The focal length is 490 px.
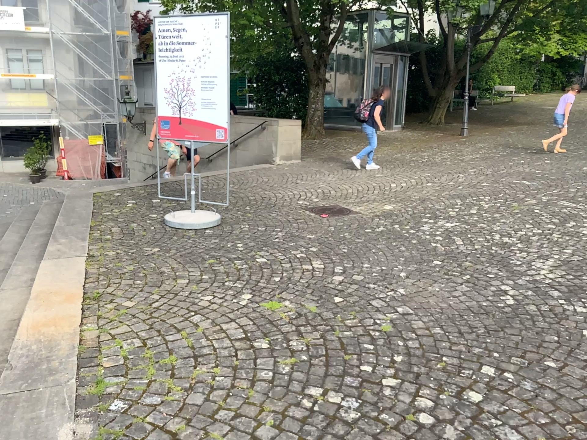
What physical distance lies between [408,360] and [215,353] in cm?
108

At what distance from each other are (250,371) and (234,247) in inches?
86.0

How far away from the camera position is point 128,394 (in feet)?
7.70

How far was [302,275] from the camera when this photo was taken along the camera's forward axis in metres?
4.01

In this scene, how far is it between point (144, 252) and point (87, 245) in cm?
67

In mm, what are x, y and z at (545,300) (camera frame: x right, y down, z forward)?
(1864, 580, 3551)

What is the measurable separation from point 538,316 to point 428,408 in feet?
4.73

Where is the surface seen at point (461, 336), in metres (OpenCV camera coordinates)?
(1.06, 0.72, 3.00)

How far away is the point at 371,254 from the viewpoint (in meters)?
4.56

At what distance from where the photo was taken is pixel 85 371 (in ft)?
8.30

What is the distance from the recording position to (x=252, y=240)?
491cm

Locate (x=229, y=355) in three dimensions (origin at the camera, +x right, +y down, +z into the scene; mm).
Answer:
(-331, 754, 2736)

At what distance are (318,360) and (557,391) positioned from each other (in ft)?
3.97

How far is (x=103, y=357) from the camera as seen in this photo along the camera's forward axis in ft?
8.76

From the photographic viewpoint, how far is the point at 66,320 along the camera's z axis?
3.10 m

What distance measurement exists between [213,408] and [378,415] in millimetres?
761

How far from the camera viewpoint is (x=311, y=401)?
7.65 ft

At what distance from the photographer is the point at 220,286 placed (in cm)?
370
